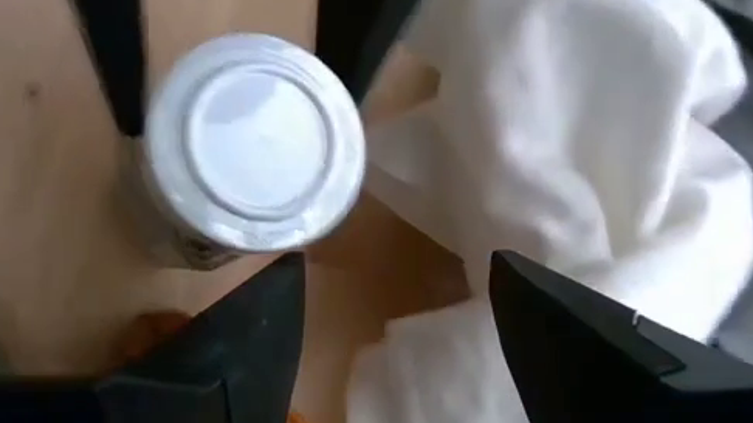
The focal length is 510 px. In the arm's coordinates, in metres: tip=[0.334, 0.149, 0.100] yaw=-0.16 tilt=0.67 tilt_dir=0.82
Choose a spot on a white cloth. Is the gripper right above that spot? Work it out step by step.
White cloth: at (580, 166)
Where the gripper would land: (263, 282)
Gap right in the picture ≈ 0.054 m
Gap up in the picture ≈ 0.030 m
Picture right, in the arm's axes = (cos(yaw), sin(yaw)) = (cos(-0.16), sin(-0.16)) = (0.987, -0.159)
Picture up, in the arm's axes = (-sin(yaw), cos(yaw)) = (0.159, 0.987)
Move = gap right × picture right + gap up × picture up = 0.054 × (0.987, -0.159) + 0.030 × (0.159, 0.987) = (0.058, 0.021) m
Goal = tip + move = (0.334, 0.149) + (0.058, 0.021) = (0.392, 0.170) m
Distance to move = √(0.058² + 0.021²) = 0.062 m
Lined up (within 0.02 m)? 0.062 ≥ 0.02, so no
